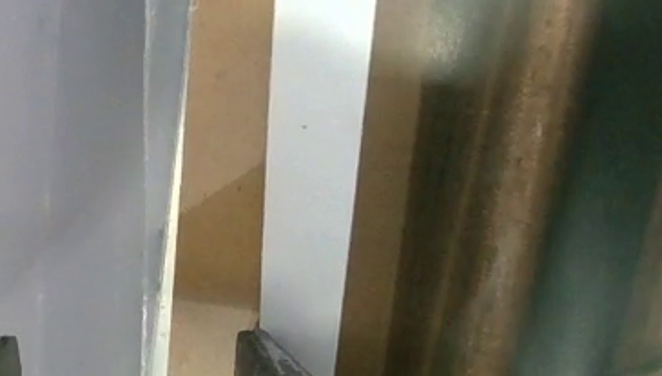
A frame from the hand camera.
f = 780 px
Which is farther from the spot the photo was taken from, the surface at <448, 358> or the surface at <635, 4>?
the surface at <448, 358>
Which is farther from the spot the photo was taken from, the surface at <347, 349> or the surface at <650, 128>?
the surface at <347, 349>
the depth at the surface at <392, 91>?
It's roughly 13.0cm from the lens.
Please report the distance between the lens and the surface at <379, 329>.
Its depth is about 14.1cm.
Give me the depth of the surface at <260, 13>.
Maybe 13.2cm.
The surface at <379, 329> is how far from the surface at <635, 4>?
I'd say 6.4cm.
